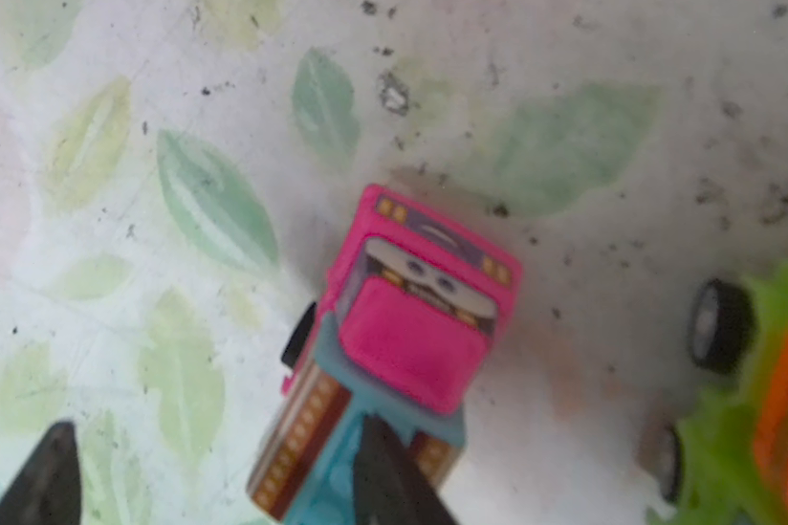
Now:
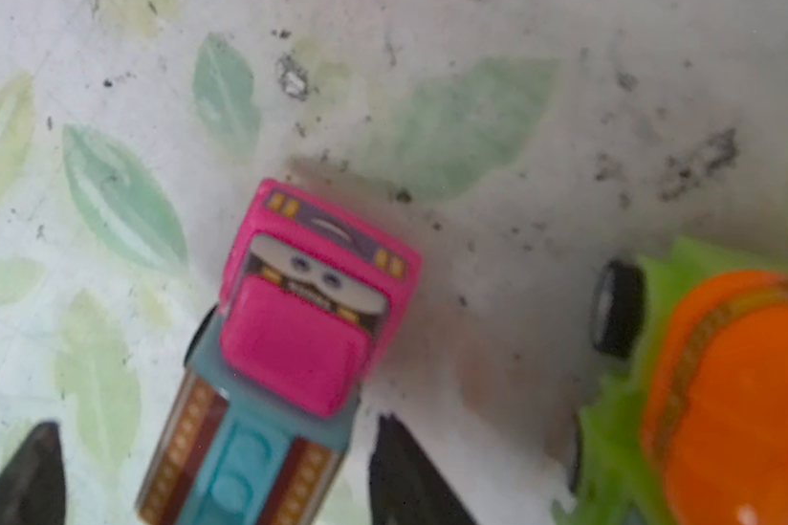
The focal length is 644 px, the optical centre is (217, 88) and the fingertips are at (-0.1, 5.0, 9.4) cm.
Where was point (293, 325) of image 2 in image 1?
[414, 324]
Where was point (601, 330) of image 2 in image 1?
[702, 345]
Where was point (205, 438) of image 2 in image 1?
[324, 428]
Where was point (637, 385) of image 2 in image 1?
[745, 399]
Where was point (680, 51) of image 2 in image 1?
[785, 82]
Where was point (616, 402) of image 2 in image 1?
[719, 414]
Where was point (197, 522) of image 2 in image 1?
[311, 508]
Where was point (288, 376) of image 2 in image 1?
[408, 373]
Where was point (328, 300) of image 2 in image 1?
[446, 303]
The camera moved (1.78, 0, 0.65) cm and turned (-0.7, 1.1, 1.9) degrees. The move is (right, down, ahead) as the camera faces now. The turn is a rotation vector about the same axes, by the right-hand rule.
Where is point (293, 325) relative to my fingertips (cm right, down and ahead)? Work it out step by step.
In image 1: (414, 324)
Lens distortion: small
Corrected for the turn = (414, 324) rotated by (0.7, -1.1, -1.9) degrees = (407, 307)
Shift in x = 407 − 293 = 114 px
Pixels from centre = 407 − 217 = 190 px
Depth = (focal length × move right − pixels from centre × move ahead) / shift = (644 × 1.78 − 190 × 0.65) / 114 = (1146.32 − 123.5) / 114 = 1022.82 / 114 = 9.0 cm
Right of the camera ≈ 1.1 cm
Down from the camera ≈ 3.1 cm
From the fingertips = (right, down, depth) − fingertips = (1.1, 3.1, 9.0) − (-0.1, 5.0, 9.4) = (1.2, -1.9, -0.4) cm
Between the fingers? no
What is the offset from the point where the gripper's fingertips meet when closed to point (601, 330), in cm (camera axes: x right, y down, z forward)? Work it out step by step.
In image 1: (702, 345)
Lens distortion: small
Corrected for the turn = (702, 345) rotated by (0.7, -1.1, -1.9) degrees = (689, 317)
Shift in x = 689 − 601 = 88 px
Pixels from centre = 689 − 217 = 472 px
Depth = (focal length × move right − pixels from centre × move ahead) / shift = (644 × 1.78 − 472 × 0.65) / 88 = (1146.32 − 306.8) / 88 = 839.52 / 88 = 9.5 cm
Right of the camera ≈ 5.7 cm
Down from the camera ≈ 3.4 cm
From the fingertips = (right, down, depth) − fingertips = (5.7, 3.4, 9.5) − (-0.1, 5.0, 9.4) = (5.8, -1.6, 0.1) cm
Between the fingers? no
